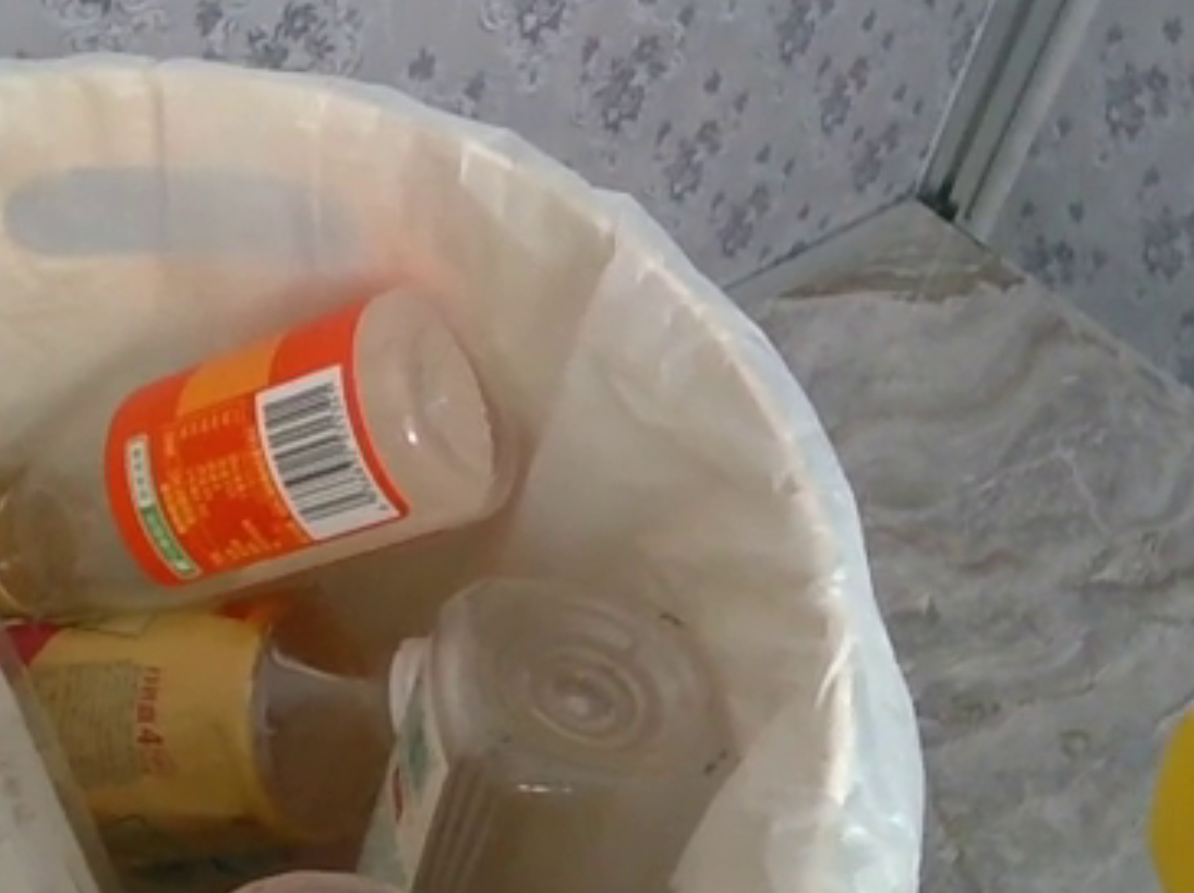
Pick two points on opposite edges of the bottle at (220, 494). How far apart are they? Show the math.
Real size: about 5.3 cm
Edges: (182, 374), (249, 583)
Size in the image = sqrt((249 - 182)^2 + (583 - 374)^2) = 219 px
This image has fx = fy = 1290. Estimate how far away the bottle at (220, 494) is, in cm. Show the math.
Depth = focal length * real size / size in the image = 1290 * 5.3 / 219 = 31.2 cm
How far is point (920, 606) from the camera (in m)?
0.58
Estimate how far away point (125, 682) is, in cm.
31.9
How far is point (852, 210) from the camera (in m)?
0.80
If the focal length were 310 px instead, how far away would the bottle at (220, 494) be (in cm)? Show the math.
Depth = focal length * real size / size in the image = 310 * 5.3 / 219 = 7.5 cm
